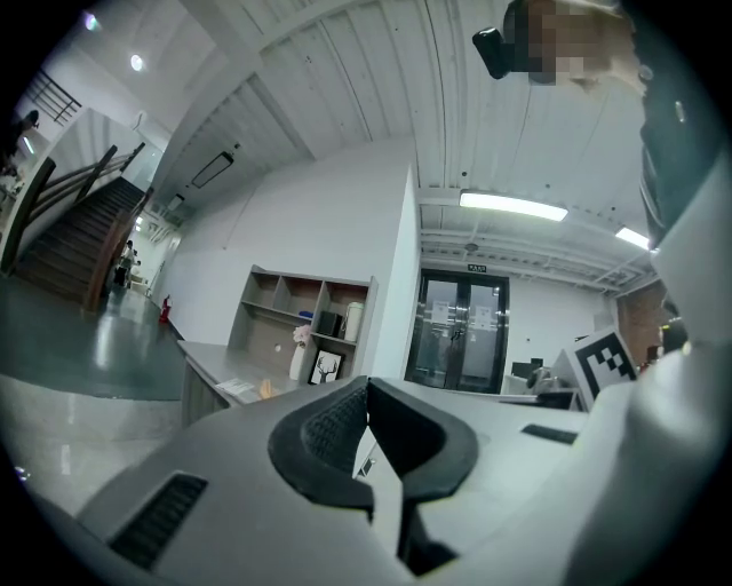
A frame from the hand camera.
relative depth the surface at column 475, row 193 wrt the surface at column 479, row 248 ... -153 centimeters.
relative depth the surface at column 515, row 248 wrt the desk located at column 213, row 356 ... 152 centimeters.
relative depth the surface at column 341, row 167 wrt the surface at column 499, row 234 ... -79 centimeters.
